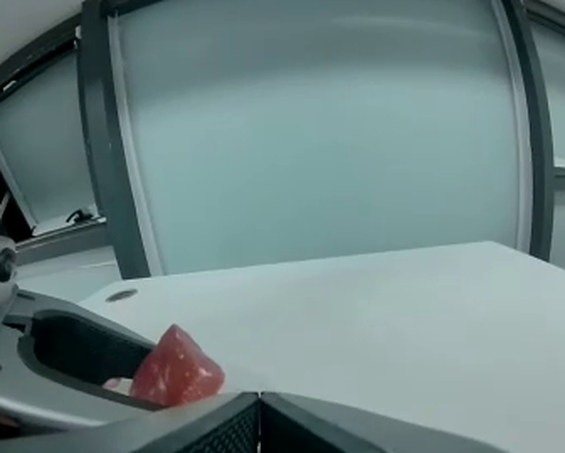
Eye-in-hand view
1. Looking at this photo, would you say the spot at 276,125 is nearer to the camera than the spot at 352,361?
no
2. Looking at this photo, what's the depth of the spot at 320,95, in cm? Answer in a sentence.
Its depth is about 80.3 cm.
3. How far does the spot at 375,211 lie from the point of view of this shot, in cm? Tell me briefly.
About 86.6 cm from the camera.
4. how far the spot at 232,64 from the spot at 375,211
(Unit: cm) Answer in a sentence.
My estimate is 67.2 cm.
